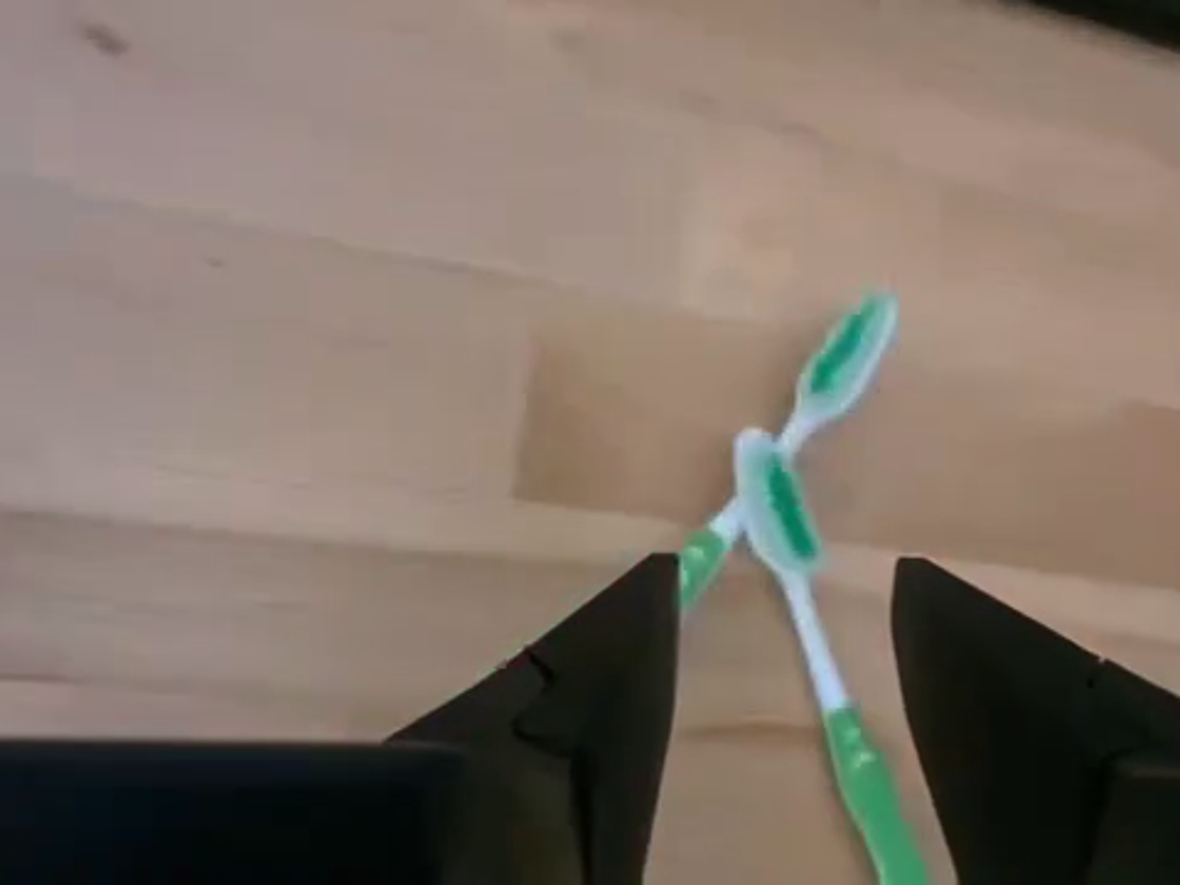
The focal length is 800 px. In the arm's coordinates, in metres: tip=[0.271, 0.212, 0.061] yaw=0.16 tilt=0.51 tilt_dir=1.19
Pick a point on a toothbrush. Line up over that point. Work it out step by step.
Toothbrush: pixel (778, 517)
Where the gripper would land: (675, 563)
Gap right in the image ~ 0.021 m
Gap up in the image ~ 0.010 m
Image right, in the arm's axes = (cos(yaw), sin(yaw)) = (cos(0.16), sin(0.16)) = (0.987, 0.159)
Image up, in the arm's axes = (-sin(yaw), cos(yaw)) = (-0.159, 0.987)
Move = gap right * image right + gap up * image up = 0.021 * (0.987, 0.159) + 0.010 * (-0.159, 0.987) = (0.019, 0.013) m
New position = tip + move = (0.271, 0.212) + (0.019, 0.013) = (0.290, 0.225) m
Length of the move = sqrt(0.019**2 + 0.013**2) = 0.023 m
Already lined up (within 0.02 m)? 0.023 >= 0.02, so no
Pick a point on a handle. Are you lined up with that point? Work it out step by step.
Handle: pixel (869, 795)
Where the gripper would land: (675, 563)
Gap right in the image ~ 0.042 m
Gap up in the image ~ -0.051 m
Image right, in the arm's axes = (cos(yaw), sin(yaw)) = (cos(0.16), sin(0.16)) = (0.987, 0.159)
Image up, in the arm's axes = (-sin(yaw), cos(yaw)) = (-0.159, 0.987)
Move = gap right * image right + gap up * image up = 0.042 * (0.987, 0.159) + (-0.051) * (-0.159, 0.987) = (0.050, -0.044) m
New position = tip + move = (0.271, 0.212) + (0.050, -0.044) = (0.321, 0.168) m
Length of the move = sqrt(0.050**2 + (-0.044)**2) = 0.067 m
Lined up (within 0.02 m)? 0.067 >= 0.02, so no
